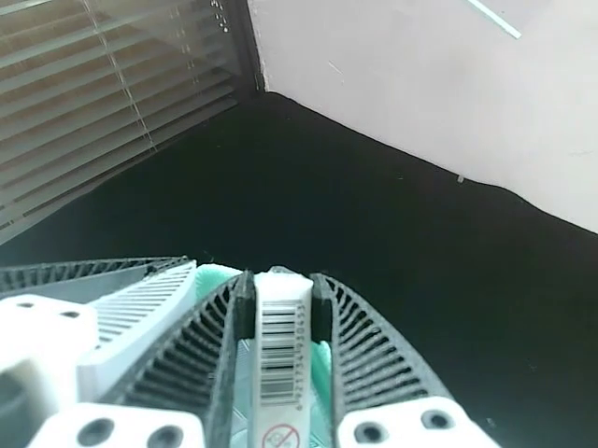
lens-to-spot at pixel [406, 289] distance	0.390 meters
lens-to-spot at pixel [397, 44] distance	0.459 meters
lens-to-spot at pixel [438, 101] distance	0.465 meters
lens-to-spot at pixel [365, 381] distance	0.089 meters
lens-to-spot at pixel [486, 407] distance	0.311 meters
